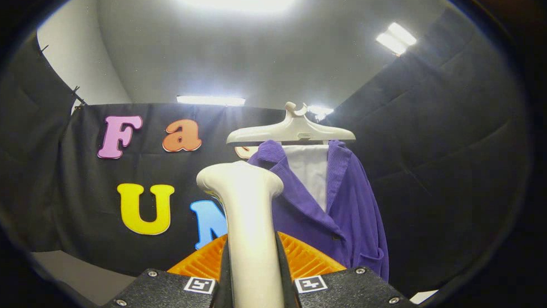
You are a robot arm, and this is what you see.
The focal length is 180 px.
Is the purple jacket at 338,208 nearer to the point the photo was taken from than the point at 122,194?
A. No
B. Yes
B
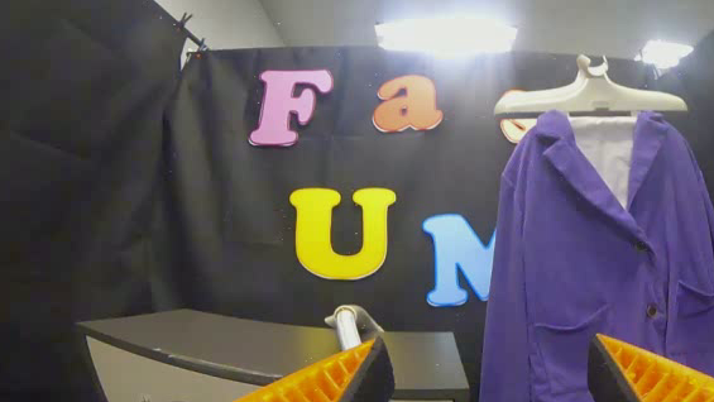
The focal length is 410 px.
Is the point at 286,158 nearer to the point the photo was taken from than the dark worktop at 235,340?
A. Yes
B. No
B
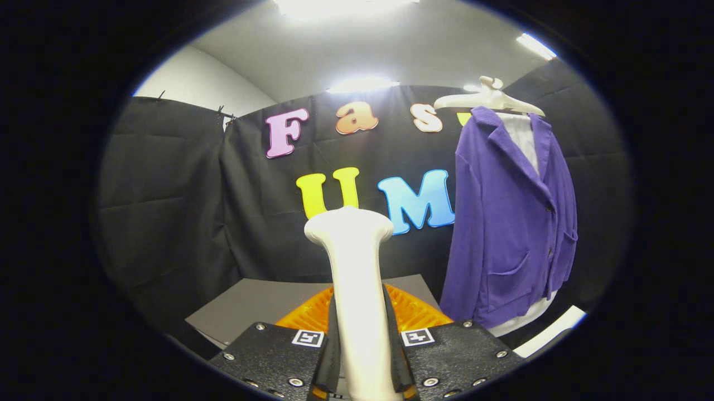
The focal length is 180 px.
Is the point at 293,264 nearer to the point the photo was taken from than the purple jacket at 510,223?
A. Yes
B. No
B
